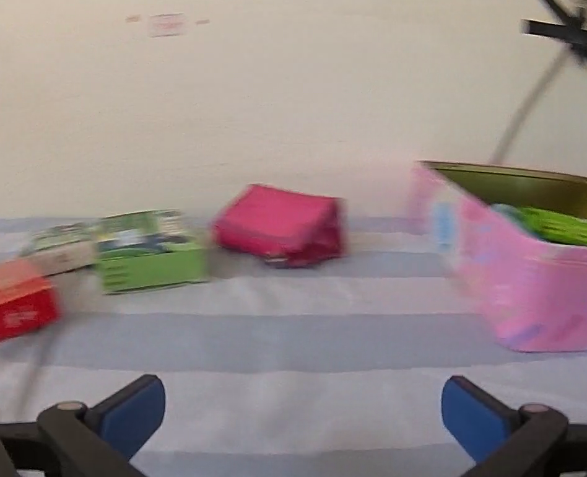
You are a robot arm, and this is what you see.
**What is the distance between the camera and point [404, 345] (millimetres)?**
270

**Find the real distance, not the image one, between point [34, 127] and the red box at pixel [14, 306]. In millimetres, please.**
314

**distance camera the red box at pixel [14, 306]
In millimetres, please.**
251

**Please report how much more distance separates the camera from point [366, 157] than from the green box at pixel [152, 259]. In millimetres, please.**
199

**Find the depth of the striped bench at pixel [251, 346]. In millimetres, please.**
266

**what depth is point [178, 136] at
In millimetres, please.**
499

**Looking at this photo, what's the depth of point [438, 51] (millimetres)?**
487

